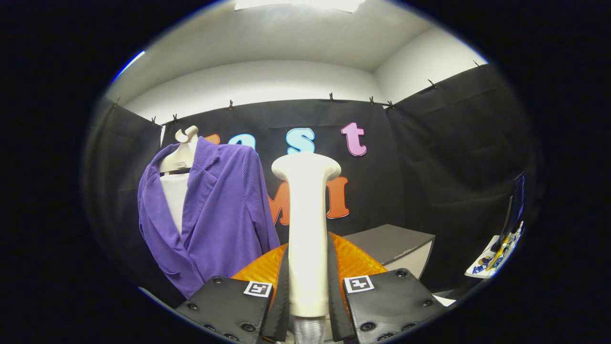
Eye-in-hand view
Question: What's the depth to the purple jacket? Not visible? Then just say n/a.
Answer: 11.9 inches

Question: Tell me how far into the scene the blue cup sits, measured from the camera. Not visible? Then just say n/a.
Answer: n/a

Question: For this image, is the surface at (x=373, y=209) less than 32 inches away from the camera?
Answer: no

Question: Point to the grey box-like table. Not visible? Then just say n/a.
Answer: (x=391, y=246)

